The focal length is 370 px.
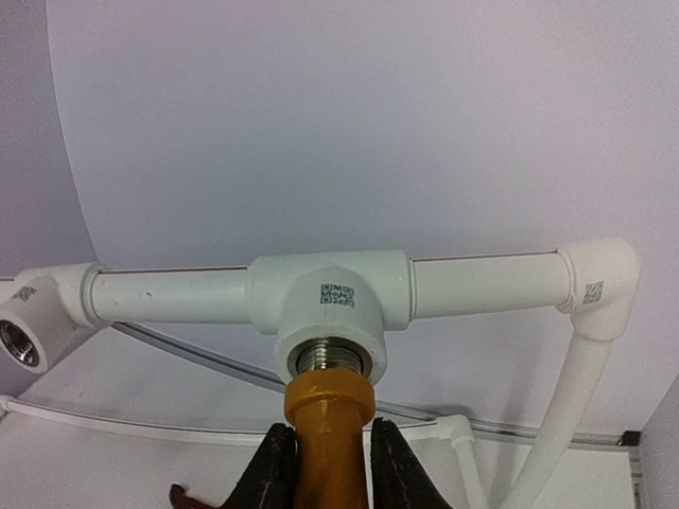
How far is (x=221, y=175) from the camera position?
508 mm

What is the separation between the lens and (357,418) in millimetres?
95

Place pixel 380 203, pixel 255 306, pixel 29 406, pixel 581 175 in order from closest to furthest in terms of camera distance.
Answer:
1. pixel 255 306
2. pixel 581 175
3. pixel 380 203
4. pixel 29 406

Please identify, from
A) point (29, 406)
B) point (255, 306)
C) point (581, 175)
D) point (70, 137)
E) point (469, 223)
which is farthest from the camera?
point (70, 137)

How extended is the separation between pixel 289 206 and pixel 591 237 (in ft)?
1.238

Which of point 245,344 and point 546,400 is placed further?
point 245,344

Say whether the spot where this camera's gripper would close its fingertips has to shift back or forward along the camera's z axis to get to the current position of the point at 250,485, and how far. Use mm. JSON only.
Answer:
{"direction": "back", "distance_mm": 30}

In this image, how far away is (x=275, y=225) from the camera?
0.506 m

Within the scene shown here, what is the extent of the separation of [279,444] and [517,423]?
54.9cm

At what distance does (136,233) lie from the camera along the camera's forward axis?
0.662 meters

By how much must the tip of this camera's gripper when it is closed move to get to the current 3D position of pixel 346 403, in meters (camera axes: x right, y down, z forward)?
(0.002, -0.010, 0.003)

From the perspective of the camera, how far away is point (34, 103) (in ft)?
1.827

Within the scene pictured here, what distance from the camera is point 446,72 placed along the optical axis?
1.085 feet

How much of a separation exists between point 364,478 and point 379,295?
7.4cm

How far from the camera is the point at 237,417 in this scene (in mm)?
544

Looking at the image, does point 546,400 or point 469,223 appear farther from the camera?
point 546,400

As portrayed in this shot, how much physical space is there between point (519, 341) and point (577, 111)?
29.2cm

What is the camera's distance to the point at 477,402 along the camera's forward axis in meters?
0.495

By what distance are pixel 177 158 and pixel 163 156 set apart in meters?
0.034

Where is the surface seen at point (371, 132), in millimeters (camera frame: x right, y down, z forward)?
(45, -138, 393)

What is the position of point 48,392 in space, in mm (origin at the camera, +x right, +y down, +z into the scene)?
(-600, 291, 574)

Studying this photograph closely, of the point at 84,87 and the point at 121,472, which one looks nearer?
the point at 121,472

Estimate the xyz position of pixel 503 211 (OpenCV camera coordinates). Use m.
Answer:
(0.188, -0.048, 0.370)

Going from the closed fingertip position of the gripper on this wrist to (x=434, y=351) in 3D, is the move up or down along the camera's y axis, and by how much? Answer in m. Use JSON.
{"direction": "down", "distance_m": 0.084}

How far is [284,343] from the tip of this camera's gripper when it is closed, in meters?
0.036

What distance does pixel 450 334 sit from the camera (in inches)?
18.35

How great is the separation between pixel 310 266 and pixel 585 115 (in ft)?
1.092
